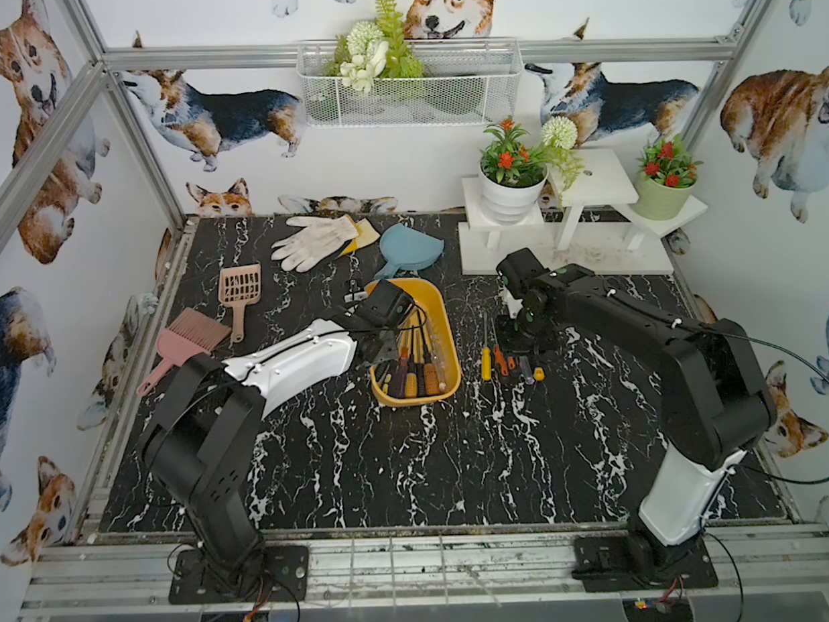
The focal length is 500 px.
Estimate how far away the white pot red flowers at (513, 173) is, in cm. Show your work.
Endpoints: (513, 122), (513, 224)
Actual span ≈ 19.4 cm
Span in pixels = 224 - 122 = 102 px
Distance from the camera = focal length · actual span / span in pixels = 500 · 19.4 / 102 = 95.1 cm
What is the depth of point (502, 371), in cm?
94.5
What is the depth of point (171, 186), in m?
1.20
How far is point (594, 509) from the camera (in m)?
0.81
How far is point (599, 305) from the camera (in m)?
0.62
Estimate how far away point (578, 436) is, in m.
0.89
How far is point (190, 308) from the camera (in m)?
1.07
